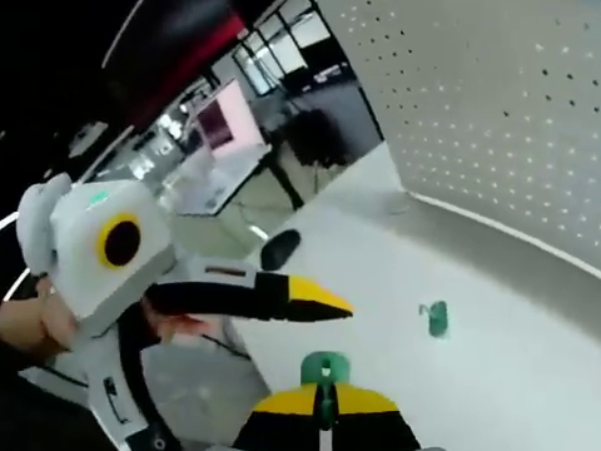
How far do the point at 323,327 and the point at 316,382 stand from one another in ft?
0.817

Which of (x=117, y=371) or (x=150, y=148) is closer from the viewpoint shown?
(x=117, y=371)

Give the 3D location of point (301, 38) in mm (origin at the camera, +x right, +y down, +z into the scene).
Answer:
(-87, -3686, 4251)

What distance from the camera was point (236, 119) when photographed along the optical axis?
2.479ft

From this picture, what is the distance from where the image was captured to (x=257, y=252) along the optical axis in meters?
0.591

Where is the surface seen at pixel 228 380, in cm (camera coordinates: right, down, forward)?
(-11.0, 22.0, 32.9)

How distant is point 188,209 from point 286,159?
2.796 metres

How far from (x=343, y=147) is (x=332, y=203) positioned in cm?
217.4

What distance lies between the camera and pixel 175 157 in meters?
4.406

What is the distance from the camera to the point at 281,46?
4.723 meters

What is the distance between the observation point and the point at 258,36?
483.7 cm

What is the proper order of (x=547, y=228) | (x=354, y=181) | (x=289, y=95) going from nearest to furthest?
(x=547, y=228), (x=354, y=181), (x=289, y=95)

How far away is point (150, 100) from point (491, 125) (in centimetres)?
87.3

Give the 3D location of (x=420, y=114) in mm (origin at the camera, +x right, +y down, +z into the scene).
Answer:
(155, -155, 311)

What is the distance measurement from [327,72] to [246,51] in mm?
4056

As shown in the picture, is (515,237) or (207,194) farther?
(207,194)

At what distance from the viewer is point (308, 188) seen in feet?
8.552

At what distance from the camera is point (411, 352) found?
0.845 ft

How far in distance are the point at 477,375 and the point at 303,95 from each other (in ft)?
8.851

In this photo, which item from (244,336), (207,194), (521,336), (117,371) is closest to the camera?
(117,371)

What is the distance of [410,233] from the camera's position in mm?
396

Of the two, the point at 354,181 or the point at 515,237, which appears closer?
the point at 515,237

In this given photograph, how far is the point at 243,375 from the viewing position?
342 mm
